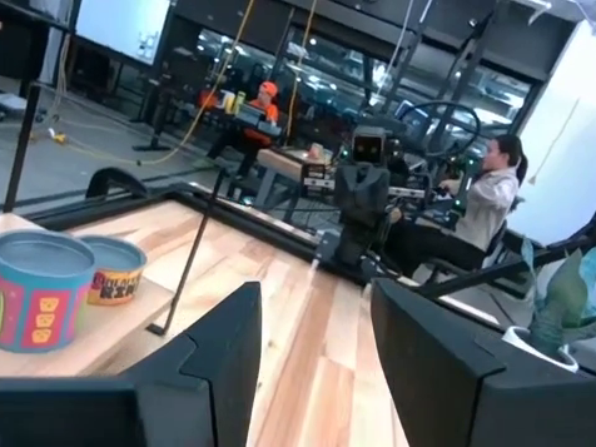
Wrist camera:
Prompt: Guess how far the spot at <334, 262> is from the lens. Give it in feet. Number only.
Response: 2.5

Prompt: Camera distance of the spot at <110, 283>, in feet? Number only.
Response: 1.1

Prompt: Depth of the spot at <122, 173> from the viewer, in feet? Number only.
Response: 2.2

